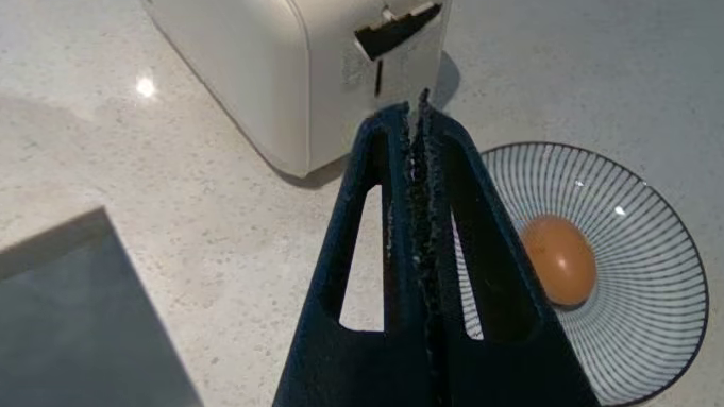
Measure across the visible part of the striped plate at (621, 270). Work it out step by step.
Real size: about 16.8 cm
Edges: (561, 145), (674, 380)
Size in the image = sqrt((674 - 561)^2 + (380 - 145)^2) = 261 px
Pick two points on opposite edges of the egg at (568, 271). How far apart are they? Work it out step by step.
Real size: about 5.9 cm
Edges: (541, 216), (584, 302)
Size in the image = sqrt((584 - 541)^2 + (302 - 216)^2) = 96 px
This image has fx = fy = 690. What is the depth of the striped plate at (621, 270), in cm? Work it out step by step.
Distance = focal length * real size / size in the image = 690 * 16.8 / 261 = 44.4 cm
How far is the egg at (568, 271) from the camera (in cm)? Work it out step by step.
Distance = focal length * real size / size in the image = 690 * 5.9 / 96 = 42.4 cm
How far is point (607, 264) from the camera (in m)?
0.46
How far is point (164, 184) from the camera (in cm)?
47.2
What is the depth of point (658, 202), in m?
0.47
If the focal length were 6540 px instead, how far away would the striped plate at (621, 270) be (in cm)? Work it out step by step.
Distance = focal length * real size / size in the image = 6540 * 16.8 / 261 = 421.0 cm
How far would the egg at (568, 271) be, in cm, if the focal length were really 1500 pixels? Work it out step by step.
Distance = focal length * real size / size in the image = 1500 * 5.9 / 96 = 92.2 cm
